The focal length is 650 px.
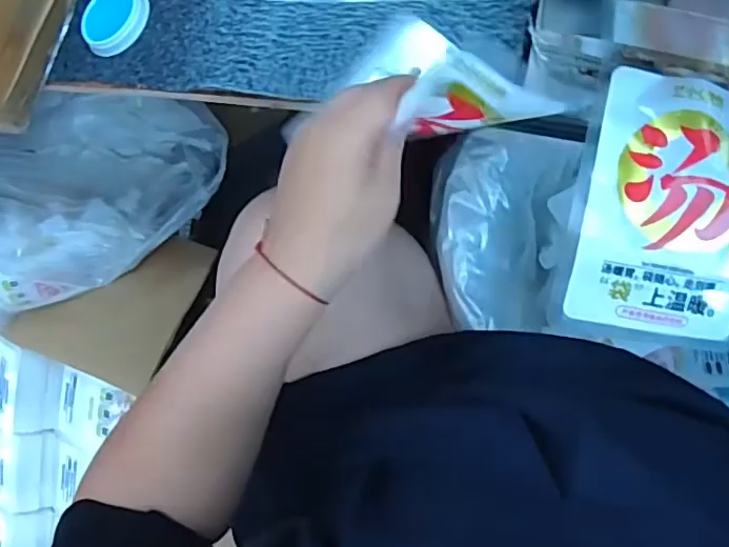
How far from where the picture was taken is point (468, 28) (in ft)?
1.408

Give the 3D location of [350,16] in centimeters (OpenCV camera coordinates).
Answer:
(-1.6, -18.7, 45.5)

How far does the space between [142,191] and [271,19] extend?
399mm

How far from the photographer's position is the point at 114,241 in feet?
2.446

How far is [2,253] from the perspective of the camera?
659 mm

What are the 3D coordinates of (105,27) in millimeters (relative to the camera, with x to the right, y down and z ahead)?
(-225, -197, 486)

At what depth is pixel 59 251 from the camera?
71.4 centimetres

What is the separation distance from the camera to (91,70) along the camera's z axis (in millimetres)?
502

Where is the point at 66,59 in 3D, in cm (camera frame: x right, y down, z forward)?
(-26.9, -17.9, 50.8)

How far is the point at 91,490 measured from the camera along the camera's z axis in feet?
1.290

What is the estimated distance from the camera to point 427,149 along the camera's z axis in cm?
68.8

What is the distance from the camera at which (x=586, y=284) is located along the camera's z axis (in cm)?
36.8

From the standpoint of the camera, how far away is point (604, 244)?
357mm
